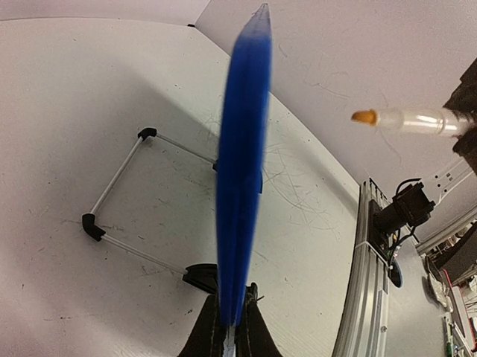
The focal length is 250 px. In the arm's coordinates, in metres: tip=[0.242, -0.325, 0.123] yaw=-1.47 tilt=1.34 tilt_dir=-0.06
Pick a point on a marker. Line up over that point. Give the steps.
Marker: pixel (443, 122)
Going straight down, the gripper lands at: (145, 338)
Error right in the image ≈ 0.014 m
Error up in the image ≈ 0.021 m
Image right, in the arm's axes = (cos(yaw), sin(yaw)) = (cos(-1.47), sin(-1.47)) = (0.101, -0.995)
Image up, in the arm's axes = (-sin(yaw), cos(yaw)) = (0.995, 0.101)
Move = error right · image right + error up · image up = 0.014 · (0.101, -0.995) + 0.021 · (0.995, 0.101) = (0.022, -0.012) m
Goal = tip + move = (0.242, -0.325) + (0.022, -0.012) = (0.264, -0.337) m
Distance to move = √(0.022² + (-0.012)²) = 0.025 m
Lined up before the move (within 0.02 m)? 0.025 ≥ 0.02, so no
